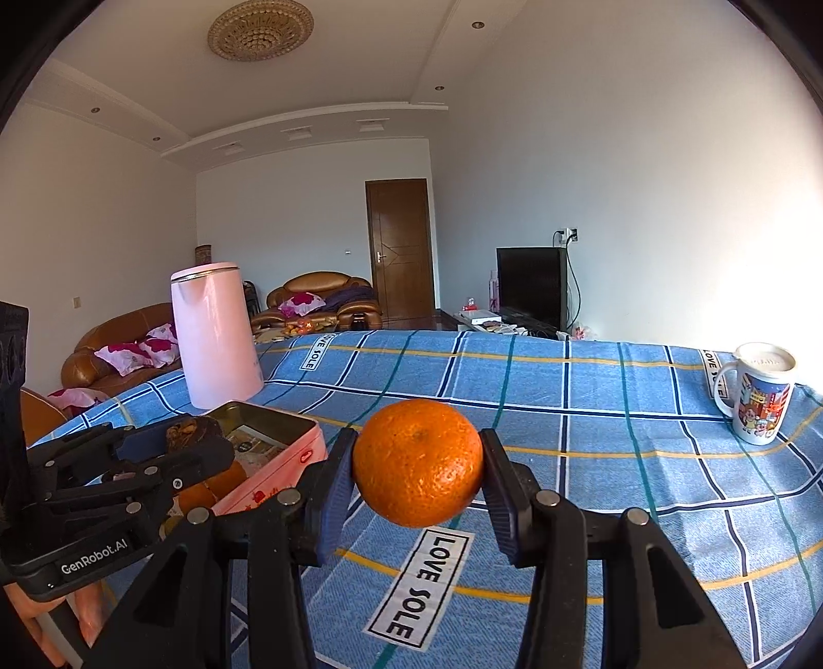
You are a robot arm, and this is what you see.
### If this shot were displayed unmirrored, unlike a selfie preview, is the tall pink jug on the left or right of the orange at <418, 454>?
Left.

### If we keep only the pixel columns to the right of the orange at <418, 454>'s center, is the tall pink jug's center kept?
No.

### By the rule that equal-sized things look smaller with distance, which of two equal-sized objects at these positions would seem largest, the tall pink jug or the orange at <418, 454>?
The orange.

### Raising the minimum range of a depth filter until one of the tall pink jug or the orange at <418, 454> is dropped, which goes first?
The orange.

